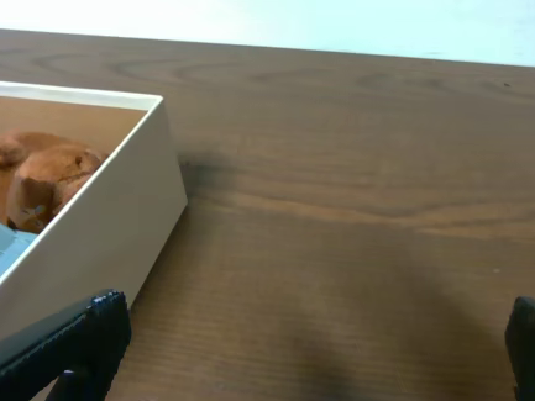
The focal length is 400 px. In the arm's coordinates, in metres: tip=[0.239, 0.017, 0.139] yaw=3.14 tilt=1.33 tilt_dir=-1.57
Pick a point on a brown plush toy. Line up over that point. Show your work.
Brown plush toy: at (29, 168)
Where the gripper would land: below the picture
Gap right in the picture: about -0.175 m
Gap up in the picture: about 0.140 m
Picture right, in the arm's axes = (cos(yaw), sin(yaw)) = (cos(3.14), sin(3.14)) = (-1.000, 0.002)
Picture up, in the arm's axes = (-sin(yaw), cos(yaw)) = (-0.002, -1.000)
Move = gap right * picture right + gap up * picture up = -0.175 * (-1.000, 0.002) + 0.140 * (-0.002, -1.000) = (0.175, -0.140) m
New position = tip + move = (0.239, 0.017) + (0.175, -0.140) = (0.414, -0.123) m
Distance to move = sqrt(0.175^2 + (-0.140)^2) = 0.224 m
Lined up before the move (within 0.02 m)? 0.224 >= 0.02, so no
